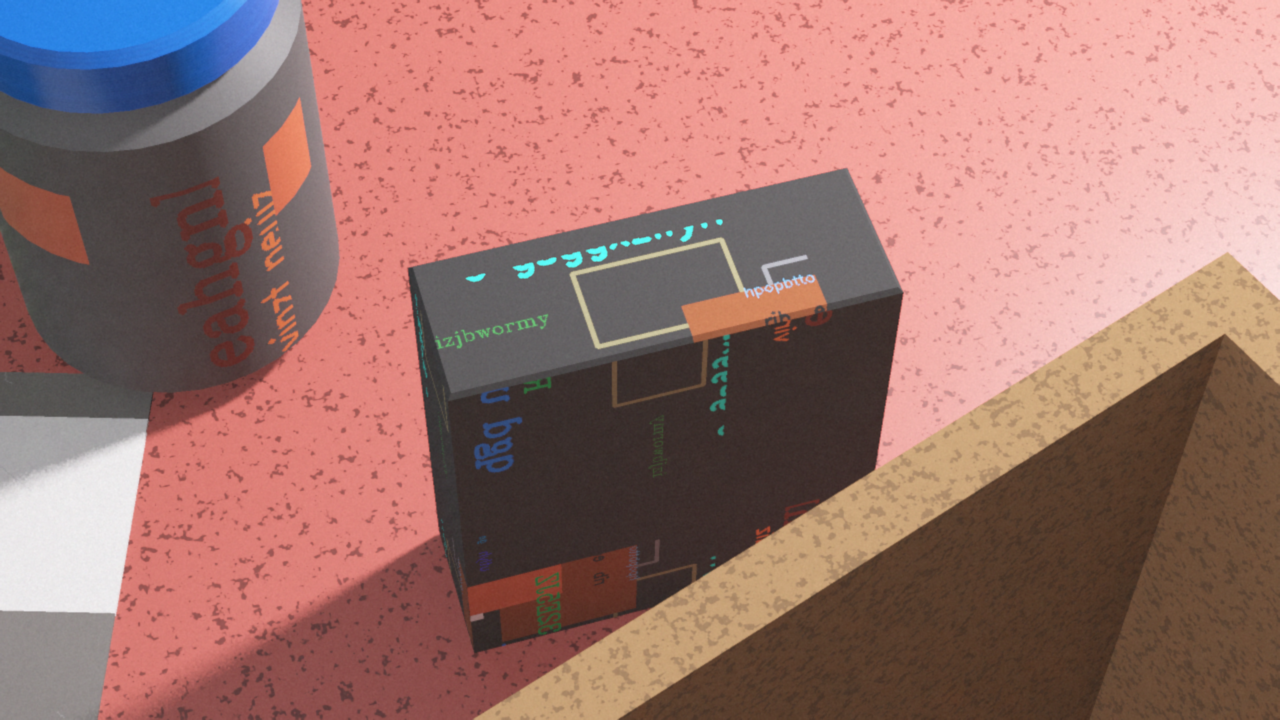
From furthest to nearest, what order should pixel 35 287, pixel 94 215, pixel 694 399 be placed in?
pixel 35 287
pixel 94 215
pixel 694 399

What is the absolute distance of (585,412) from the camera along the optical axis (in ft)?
1.274

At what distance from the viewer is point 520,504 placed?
40.5 centimetres

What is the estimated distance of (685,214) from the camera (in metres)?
0.396

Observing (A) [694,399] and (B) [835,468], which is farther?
(B) [835,468]

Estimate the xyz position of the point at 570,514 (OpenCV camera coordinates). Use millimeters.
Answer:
(-12, 27, 412)

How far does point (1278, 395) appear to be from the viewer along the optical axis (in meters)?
0.211

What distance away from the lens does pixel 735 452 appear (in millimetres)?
412

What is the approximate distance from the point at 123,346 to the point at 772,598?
0.282 meters

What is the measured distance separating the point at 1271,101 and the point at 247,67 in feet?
0.764

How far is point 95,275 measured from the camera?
0.439 m

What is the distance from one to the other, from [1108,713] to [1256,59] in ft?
0.964

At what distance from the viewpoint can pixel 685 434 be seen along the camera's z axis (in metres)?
0.403

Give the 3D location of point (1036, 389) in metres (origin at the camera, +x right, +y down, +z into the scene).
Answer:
(0.035, 0.003, 0.209)

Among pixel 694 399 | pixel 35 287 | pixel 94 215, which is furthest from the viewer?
pixel 35 287

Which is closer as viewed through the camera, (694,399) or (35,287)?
(694,399)

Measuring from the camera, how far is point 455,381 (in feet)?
1.233

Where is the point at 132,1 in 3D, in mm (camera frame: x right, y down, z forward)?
(-85, -60, 402)

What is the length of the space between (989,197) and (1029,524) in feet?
0.973

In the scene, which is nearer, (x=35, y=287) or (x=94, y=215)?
(x=94, y=215)

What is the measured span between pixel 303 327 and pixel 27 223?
2.47 inches

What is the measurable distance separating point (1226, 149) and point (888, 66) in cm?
7.5

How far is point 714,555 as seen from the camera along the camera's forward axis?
439mm
